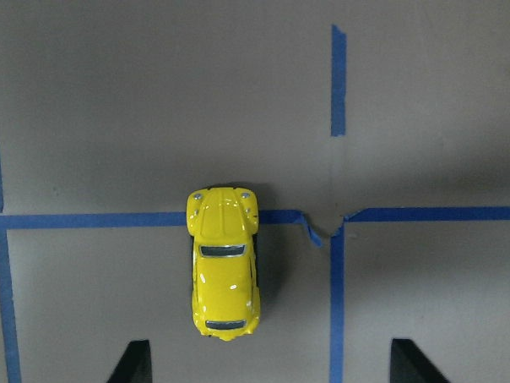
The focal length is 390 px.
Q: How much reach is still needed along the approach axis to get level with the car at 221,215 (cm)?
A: Around 9.8 centimeters.
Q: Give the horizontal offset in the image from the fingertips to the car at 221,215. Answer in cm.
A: Left: 2.6 centimeters.
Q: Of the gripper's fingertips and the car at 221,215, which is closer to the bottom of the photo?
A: The gripper's fingertips.
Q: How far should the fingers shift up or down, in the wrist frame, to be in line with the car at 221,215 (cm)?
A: Up: 4.1 centimeters.
